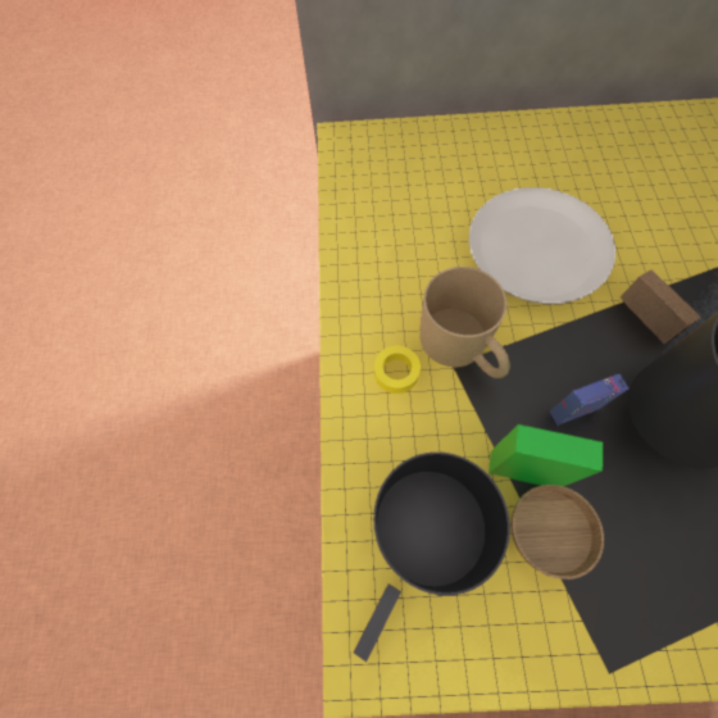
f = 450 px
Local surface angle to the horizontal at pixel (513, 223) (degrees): 0
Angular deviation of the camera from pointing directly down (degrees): 24
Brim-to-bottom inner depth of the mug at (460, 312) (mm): 77
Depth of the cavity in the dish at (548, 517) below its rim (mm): 15
